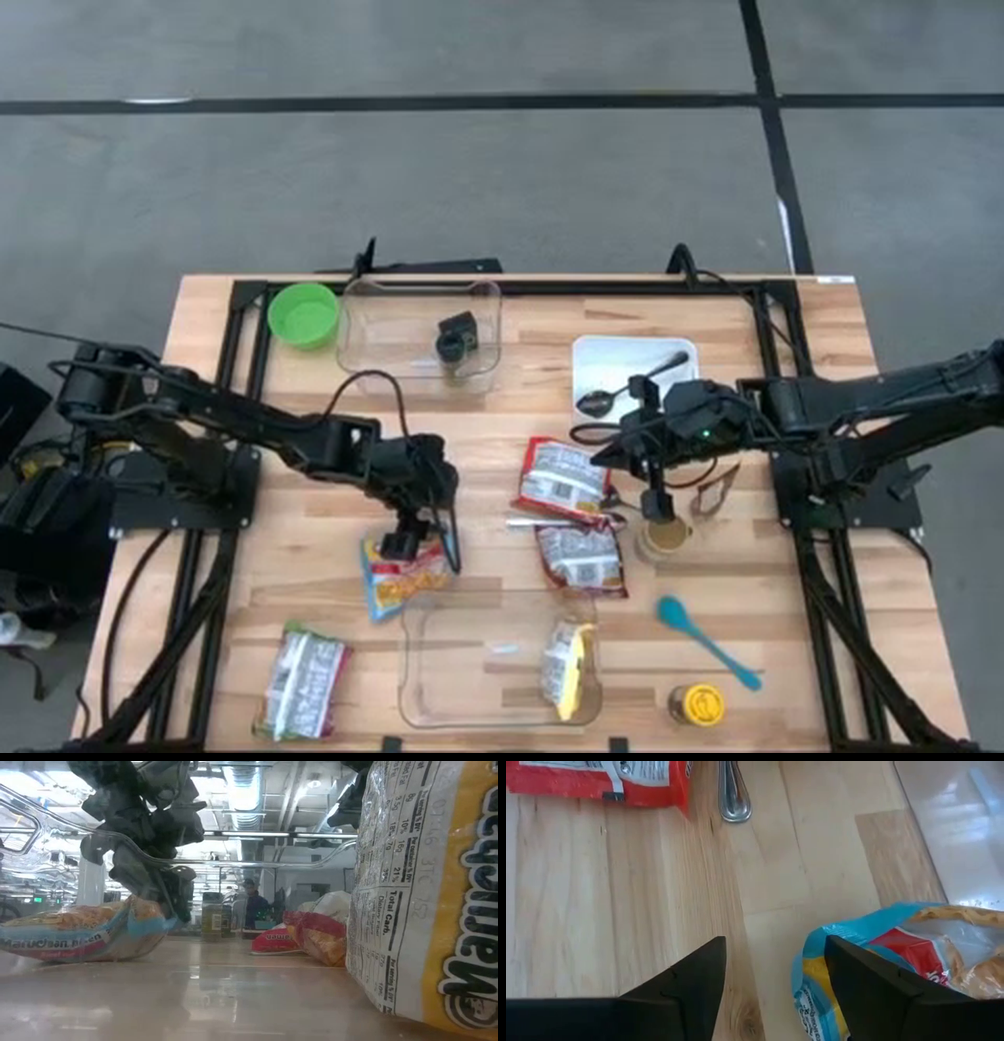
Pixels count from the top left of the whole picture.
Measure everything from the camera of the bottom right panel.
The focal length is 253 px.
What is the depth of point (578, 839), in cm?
15.9
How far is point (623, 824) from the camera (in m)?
0.163
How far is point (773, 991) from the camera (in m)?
0.145
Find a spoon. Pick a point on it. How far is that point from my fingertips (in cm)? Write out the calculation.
Where the fingertips would meet: pixel (779, 947), depth ≈ 11.0 cm
Spoon: pixel (731, 792), depth ≈ 17.1 cm
Ahead = object depth - fingertip depth = 17.1 - 11.0 = 6.1 cm
Right of the fingertips ≈ -2.7 cm
Down from the fingertips ≈ -9.5 cm
Total distance = √(ahead² + right² + down²) = √(6.1² + (-2.7)² + (-9.5)²) = 11.6 cm
